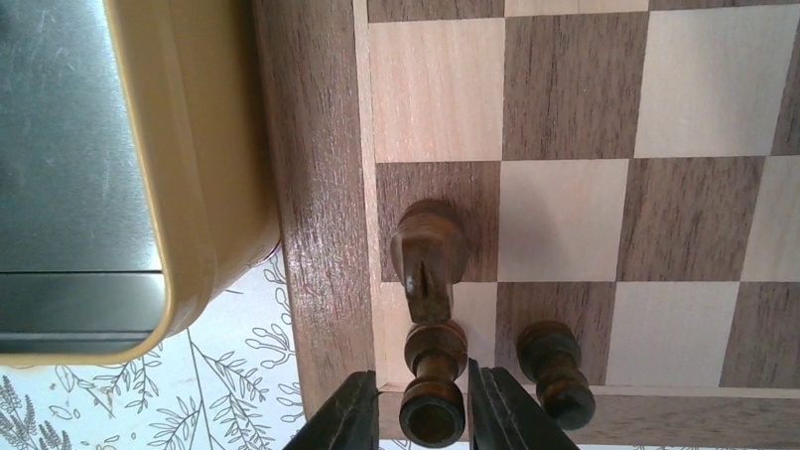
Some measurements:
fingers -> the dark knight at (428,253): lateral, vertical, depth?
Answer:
I'd say 0.1 centimeters left, 3.9 centimeters up and 0.8 centimeters back.
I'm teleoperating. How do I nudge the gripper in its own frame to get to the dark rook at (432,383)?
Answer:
Roughly 0.0 centimeters right, 0.7 centimeters up and 0.4 centimeters back.
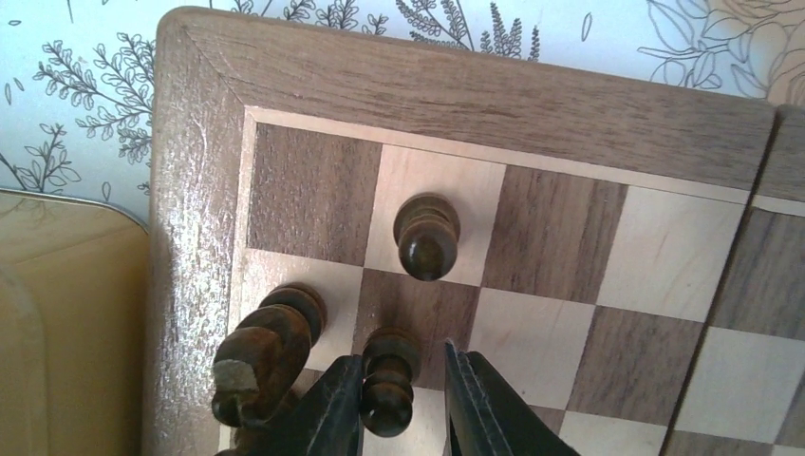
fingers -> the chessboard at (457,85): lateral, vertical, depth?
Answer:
I'd say 0.9 centimeters right, 6.2 centimeters up and 2.6 centimeters forward.
